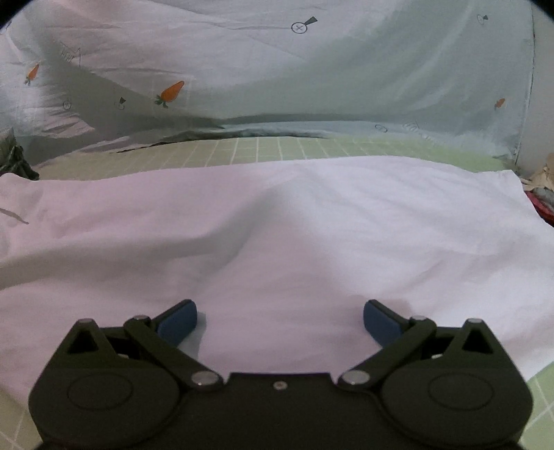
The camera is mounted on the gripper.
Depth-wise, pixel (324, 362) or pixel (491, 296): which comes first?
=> Pixel (324, 362)
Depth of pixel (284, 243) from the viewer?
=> 7.8 inches
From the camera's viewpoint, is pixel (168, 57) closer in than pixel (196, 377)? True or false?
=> False
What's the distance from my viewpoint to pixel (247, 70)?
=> 15.0 inches
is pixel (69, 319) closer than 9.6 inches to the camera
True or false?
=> True
